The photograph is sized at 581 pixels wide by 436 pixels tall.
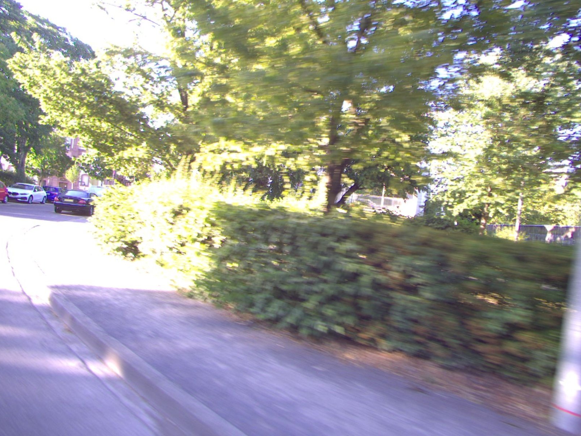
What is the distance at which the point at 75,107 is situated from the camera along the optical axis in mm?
9775

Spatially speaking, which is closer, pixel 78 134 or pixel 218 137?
pixel 218 137

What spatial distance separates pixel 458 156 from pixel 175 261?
16.5 feet

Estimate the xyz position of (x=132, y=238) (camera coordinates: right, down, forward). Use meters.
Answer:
(-3.10, 0.39, 7.29)

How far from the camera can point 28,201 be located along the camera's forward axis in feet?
92.6

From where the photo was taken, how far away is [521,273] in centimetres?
295

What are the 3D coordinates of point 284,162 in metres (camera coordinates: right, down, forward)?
(-0.10, -0.90, 6.16)

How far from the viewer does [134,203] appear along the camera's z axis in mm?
7792

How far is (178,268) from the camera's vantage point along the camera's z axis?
5413 mm

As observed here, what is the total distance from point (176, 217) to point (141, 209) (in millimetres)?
1283

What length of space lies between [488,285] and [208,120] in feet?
10.3

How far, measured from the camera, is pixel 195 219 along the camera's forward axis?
19.6ft

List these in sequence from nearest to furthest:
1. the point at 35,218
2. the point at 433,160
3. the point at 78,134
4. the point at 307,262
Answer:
1. the point at 307,262
2. the point at 433,160
3. the point at 78,134
4. the point at 35,218

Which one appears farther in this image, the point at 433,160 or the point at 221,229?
the point at 433,160

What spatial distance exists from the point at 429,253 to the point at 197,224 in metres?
3.84

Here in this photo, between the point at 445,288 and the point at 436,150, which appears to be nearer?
the point at 445,288

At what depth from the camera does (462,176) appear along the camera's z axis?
17.2m

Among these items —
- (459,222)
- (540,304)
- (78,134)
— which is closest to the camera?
(540,304)

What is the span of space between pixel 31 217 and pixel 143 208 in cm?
1390

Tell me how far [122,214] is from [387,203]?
2641 centimetres

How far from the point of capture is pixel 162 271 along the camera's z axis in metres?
6.63

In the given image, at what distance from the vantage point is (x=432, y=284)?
3.28 meters

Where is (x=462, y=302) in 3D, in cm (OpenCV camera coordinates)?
(164, 77, 329)
